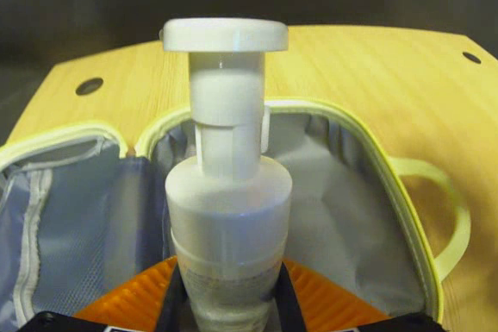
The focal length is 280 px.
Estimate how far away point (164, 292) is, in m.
0.104
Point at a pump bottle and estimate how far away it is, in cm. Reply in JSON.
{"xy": [227, 213], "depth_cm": 8.5}
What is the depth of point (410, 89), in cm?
40.4
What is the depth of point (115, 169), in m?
0.263
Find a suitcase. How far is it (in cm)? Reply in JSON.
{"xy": [413, 222], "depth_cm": 18.3}
